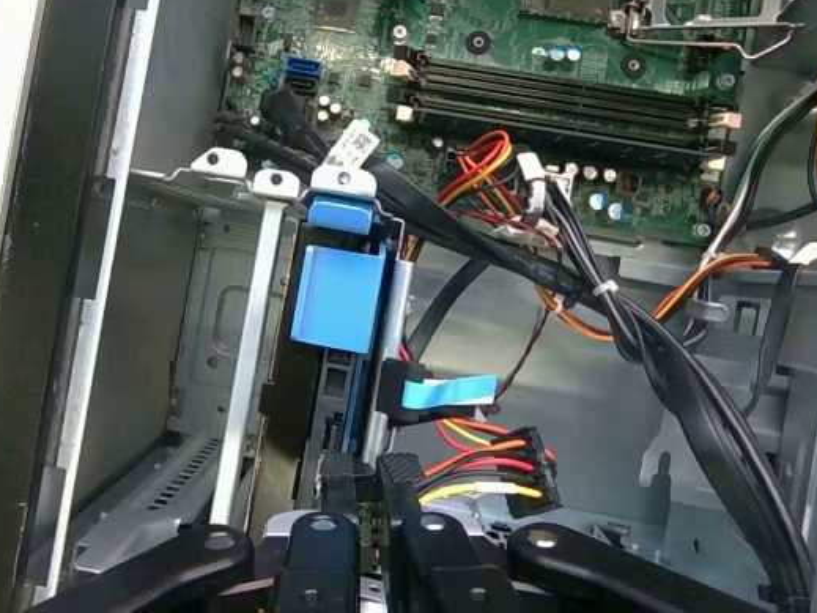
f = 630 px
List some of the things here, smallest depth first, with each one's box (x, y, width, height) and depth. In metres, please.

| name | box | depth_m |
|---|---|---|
| blue pull tab | [401, 375, 98, 35] | 0.162 |
| blue plastic drive bracket | [307, 194, 66, 41] | 0.163 |
| blue plastic drive bracket | [291, 246, 95, 109] | 0.167 |
| black cable bundle | [548, 184, 264, 426] | 0.195 |
| black cable bundle | [217, 88, 370, 215] | 0.238 |
| orange wire | [540, 254, 231, 88] | 0.270 |

